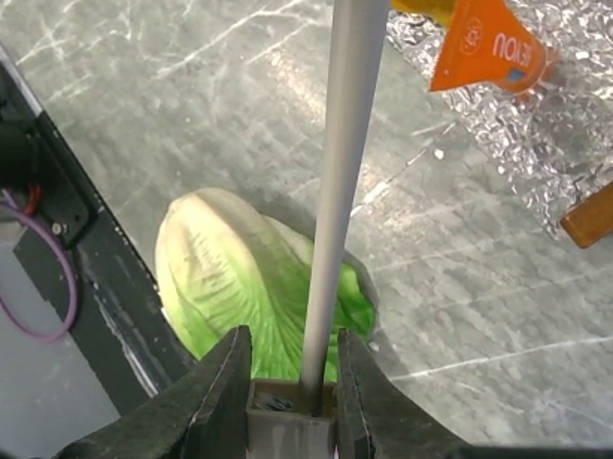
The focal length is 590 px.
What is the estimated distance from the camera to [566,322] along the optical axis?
0.360m

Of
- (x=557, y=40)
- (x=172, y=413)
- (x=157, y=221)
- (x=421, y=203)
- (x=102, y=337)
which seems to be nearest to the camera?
(x=172, y=413)

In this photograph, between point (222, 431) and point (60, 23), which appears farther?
point (60, 23)

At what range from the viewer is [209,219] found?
0.388 meters

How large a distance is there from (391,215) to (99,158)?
0.280 meters

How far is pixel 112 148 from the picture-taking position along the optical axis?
0.525 metres

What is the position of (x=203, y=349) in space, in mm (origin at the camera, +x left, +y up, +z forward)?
(67, -78, 379)

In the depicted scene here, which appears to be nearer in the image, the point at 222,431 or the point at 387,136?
the point at 222,431

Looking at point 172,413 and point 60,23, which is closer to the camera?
point 172,413

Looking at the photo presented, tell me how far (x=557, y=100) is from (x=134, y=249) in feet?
1.179

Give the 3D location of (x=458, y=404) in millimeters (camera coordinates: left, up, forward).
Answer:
(-105, -121, 394)

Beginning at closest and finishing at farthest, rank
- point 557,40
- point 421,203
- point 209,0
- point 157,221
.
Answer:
point 557,40 → point 421,203 → point 209,0 → point 157,221

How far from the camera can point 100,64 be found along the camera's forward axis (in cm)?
52.4

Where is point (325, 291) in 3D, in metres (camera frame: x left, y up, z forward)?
(-0.004, -0.013, 0.126)

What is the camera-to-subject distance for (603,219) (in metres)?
0.273

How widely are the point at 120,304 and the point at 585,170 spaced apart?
0.395 m

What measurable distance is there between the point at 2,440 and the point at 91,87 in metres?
0.399

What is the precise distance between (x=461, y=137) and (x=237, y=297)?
0.581 feet

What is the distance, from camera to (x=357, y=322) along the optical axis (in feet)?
1.357

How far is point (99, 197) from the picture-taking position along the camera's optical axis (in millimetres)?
536

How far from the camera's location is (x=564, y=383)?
362 millimetres

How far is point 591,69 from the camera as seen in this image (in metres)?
0.346

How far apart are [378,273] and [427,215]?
0.054 metres
